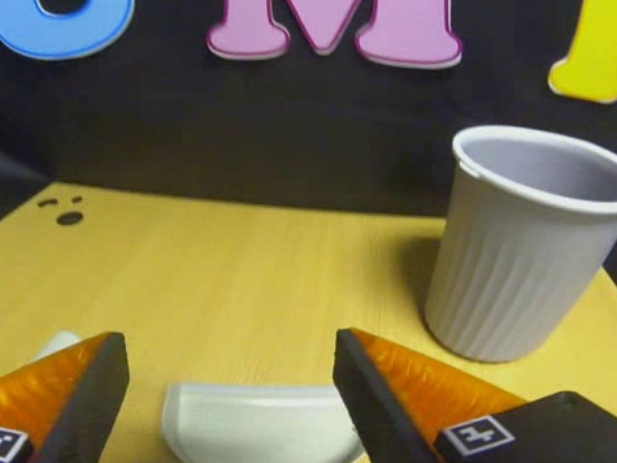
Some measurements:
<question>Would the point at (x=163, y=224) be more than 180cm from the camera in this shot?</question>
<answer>No.</answer>
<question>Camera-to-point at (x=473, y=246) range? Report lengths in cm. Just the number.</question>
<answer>41.9</answer>
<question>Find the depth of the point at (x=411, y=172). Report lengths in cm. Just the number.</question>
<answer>67.7</answer>
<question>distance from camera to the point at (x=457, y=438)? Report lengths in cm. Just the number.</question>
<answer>8.6</answer>
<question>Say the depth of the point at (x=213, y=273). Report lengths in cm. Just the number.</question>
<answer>61.9</answer>
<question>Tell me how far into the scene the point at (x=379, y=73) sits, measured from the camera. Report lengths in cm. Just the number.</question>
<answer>54.7</answer>
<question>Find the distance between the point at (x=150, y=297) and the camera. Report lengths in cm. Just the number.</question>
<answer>56.5</answer>
